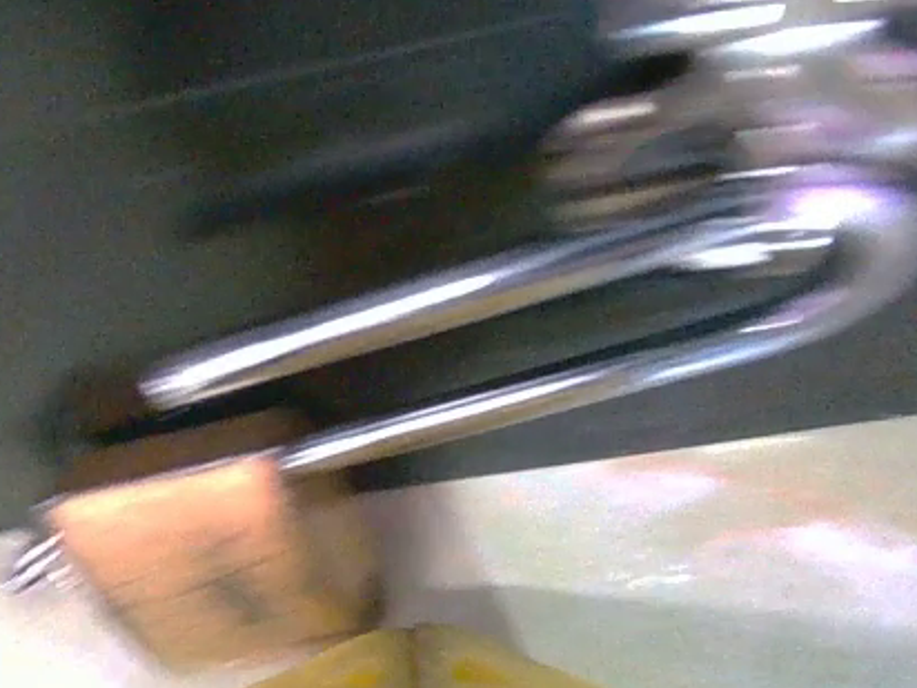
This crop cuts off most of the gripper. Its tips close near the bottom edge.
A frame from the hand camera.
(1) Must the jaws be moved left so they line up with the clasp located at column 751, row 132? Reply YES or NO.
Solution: NO
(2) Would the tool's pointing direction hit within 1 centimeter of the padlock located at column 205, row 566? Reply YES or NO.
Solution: NO
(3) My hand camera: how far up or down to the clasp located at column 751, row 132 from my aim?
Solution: 6.0 centimeters up
